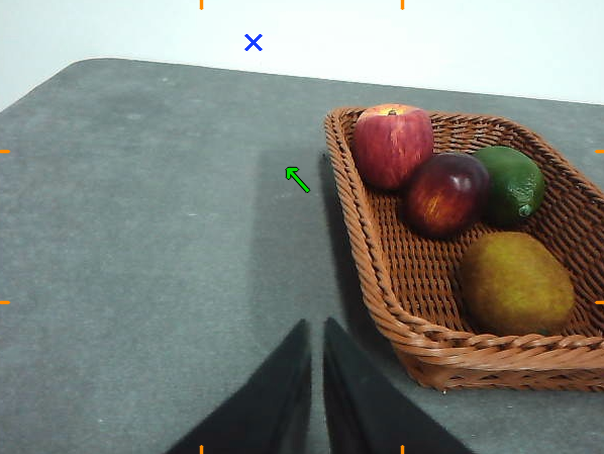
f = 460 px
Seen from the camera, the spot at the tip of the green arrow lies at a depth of 44.4 centimeters.
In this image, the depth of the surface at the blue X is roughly 66.7 centimeters.
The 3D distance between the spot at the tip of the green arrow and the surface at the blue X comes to 31.2 centimeters.
